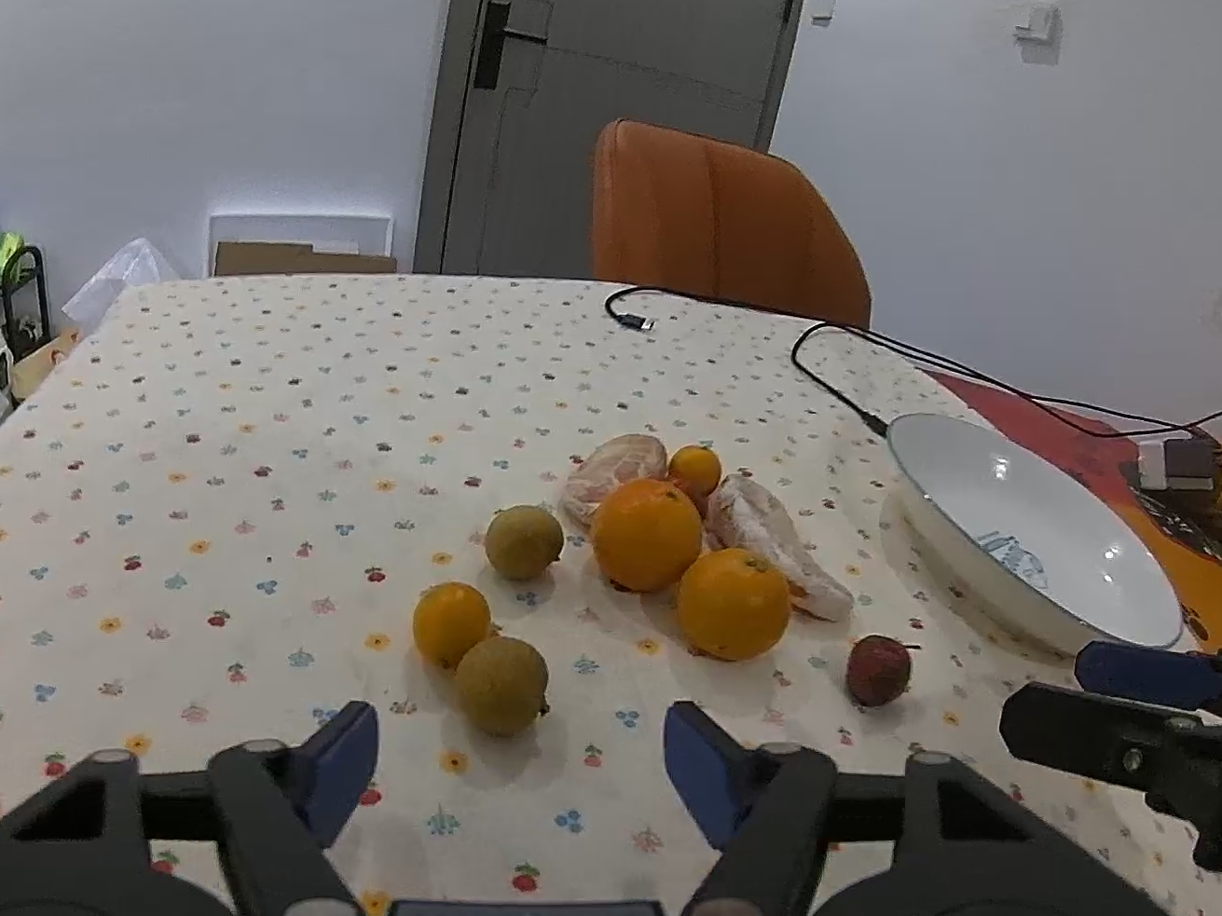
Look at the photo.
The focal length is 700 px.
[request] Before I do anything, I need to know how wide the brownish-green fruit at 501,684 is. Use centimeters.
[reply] about 2.6 centimeters
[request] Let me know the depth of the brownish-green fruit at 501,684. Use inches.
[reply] about 7.2 inches
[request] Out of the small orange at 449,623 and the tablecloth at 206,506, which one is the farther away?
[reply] the tablecloth
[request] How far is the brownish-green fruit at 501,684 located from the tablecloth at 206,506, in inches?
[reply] about 5.7 inches
